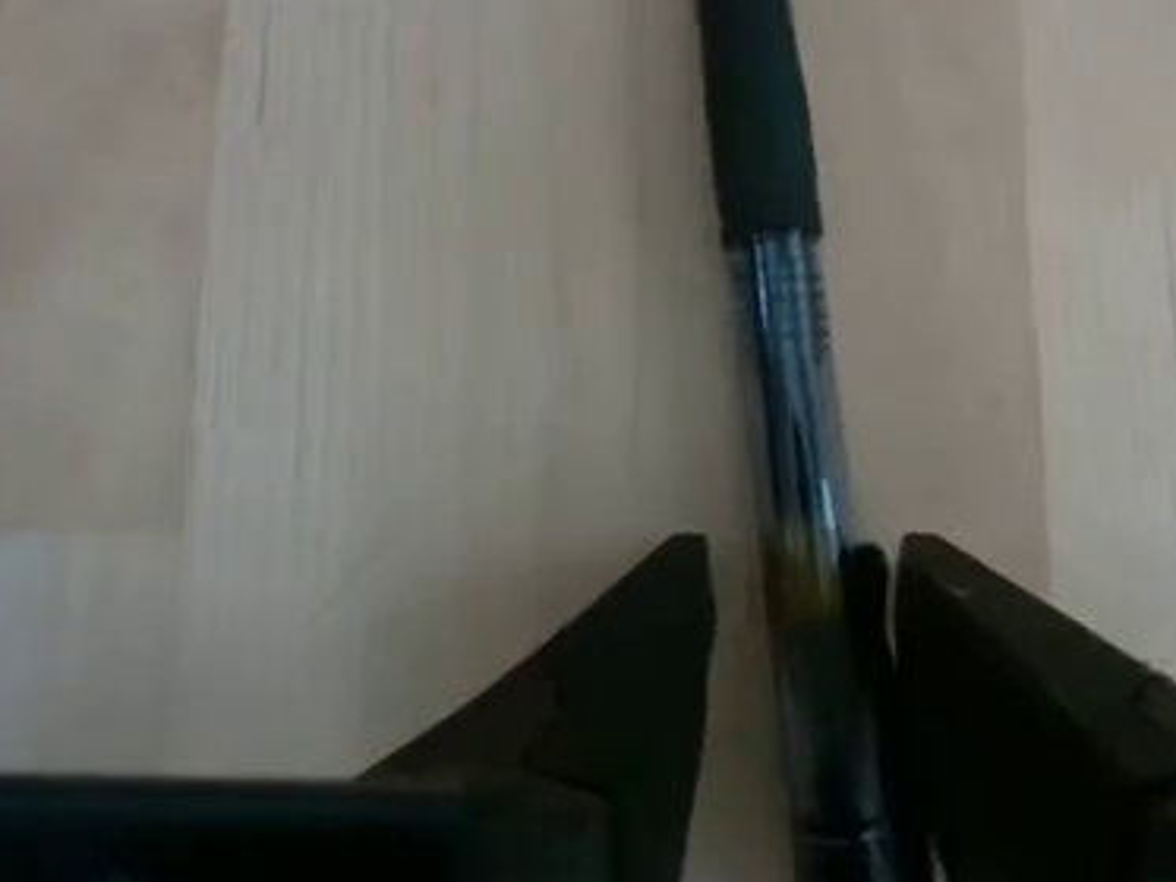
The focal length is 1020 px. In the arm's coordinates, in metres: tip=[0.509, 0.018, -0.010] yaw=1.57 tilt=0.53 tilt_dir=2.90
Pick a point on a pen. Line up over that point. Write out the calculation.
Pen: pixel (852, 861)
Going straight down, the gripper lands at: (797, 578)
Error right in the picture ~ 0.000 m
Error up in the picture ~ -0.023 m
Picture right, in the arm's axes = (cos(yaw), sin(yaw)) = (cos(1.57), sin(1.57)) = (0.001, 1.000)
Picture up, in the arm's axes = (-sin(yaw), cos(yaw)) = (-1.000, 0.001)
Move = error right * picture right + error up * picture up = 0.000 * (0.001, 1.000) + (-0.023) * (-1.000, 0.001) = (0.023, 0.000) m
Goal = tip + move = (0.509, 0.018) + (0.023, 0.000) = (0.532, 0.018) m
Distance to move = sqrt(0.023**2 + 0.000**2) = 0.023 m
Lined up to begin with (within 0.02 m)? 0.023 >= 0.02, so no
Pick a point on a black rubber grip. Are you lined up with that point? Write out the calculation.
Black rubber grip: pixel (761, 118)
Going straight down, the gripper lands at: (797, 578)
Error right in the picture ~ -0.008 m
Error up in the picture ~ 0.042 m
Picture right, in the arm's axes = (cos(yaw), sin(yaw)) = (cos(1.57), sin(1.57)) = (0.001, 1.000)
Picture up, in the arm's axes = (-sin(yaw), cos(yaw)) = (-1.000, 0.001)
Move = error right * picture right + error up * picture up = -0.008 * (0.001, 1.000) + 0.042 * (-1.000, 0.001) = (-0.042, -0.008) m
Goal = tip + move = (0.509, 0.018) + (-0.042, -0.008) = (0.467, 0.010) m
Distance to move = sqrt((-0.042)**2 + (-0.008)**2) = 0.043 m
Lined up (within 0.02 m)? 0.043 >= 0.02, so no
